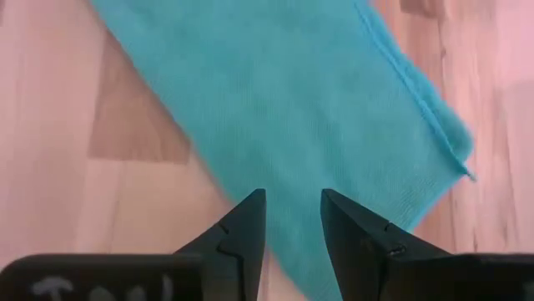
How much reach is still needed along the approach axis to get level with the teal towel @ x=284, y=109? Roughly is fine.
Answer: 6cm
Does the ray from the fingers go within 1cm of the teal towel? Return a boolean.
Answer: false
